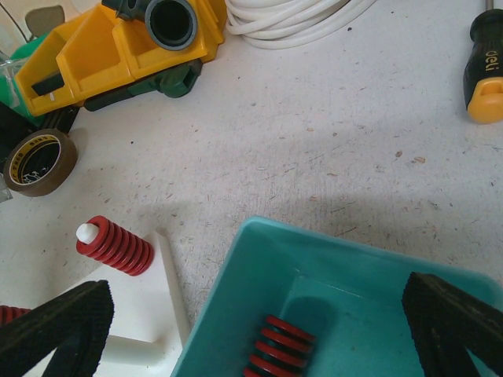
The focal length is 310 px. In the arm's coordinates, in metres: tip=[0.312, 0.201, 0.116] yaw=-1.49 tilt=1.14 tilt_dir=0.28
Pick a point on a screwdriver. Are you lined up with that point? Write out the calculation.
Screwdriver: at (482, 80)
Spot straight below the gripper: (328, 344)
Gap right in the picture ~ 0.123 m
Gap up in the picture ~ 0.136 m
Picture right, in the arm's axes = (cos(yaw), sin(yaw)) = (cos(-1.49), sin(-1.49)) = (0.081, -0.997)
Picture up, in the arm's axes = (-sin(yaw), cos(yaw)) = (0.997, 0.081)
Move = gap right * picture right + gap up * picture up = 0.123 * (0.081, -0.997) + 0.136 * (0.997, 0.081) = (0.146, -0.112) m
New position = tip + move = (0.312, 0.201) + (0.146, -0.112) = (0.458, 0.089) m
Length of the move = sqrt(0.146**2 + (-0.112)**2) = 0.184 m
Lined up (within 0.02 m)? 0.184 >= 0.02, so no
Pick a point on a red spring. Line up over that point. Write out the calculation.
Red spring: at (115, 247)
Spot straight below the gripper: (328, 344)
Gap right in the picture ~ -0.131 m
Gap up in the picture ~ 0.062 m
Picture right, in the arm's axes = (cos(yaw), sin(yaw)) = (cos(-1.49), sin(-1.49)) = (0.081, -0.997)
Picture up, in the arm's axes = (-sin(yaw), cos(yaw)) = (0.997, 0.081)
Move = gap right * picture right + gap up * picture up = -0.131 * (0.081, -0.997) + 0.062 * (0.997, 0.081) = (0.051, 0.136) m
New position = tip + move = (0.312, 0.201) + (0.051, 0.136) = (0.363, 0.337) m
Length of the move = sqrt(0.051**2 + 0.136**2) = 0.145 m
Lined up already (within 0.02 m)? 0.145 >= 0.02, so no
